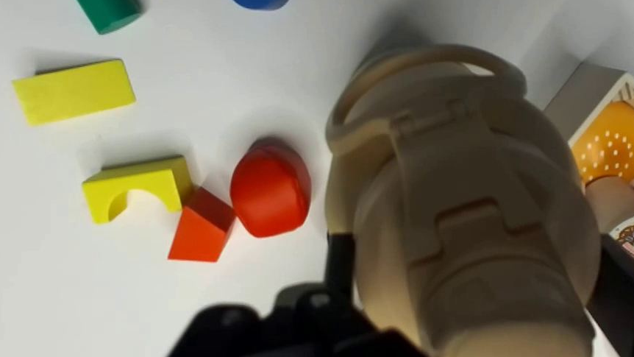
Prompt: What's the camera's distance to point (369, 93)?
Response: 19.2 cm

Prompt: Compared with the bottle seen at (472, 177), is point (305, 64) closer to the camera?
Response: No

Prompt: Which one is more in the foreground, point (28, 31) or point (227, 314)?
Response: Point (227, 314)

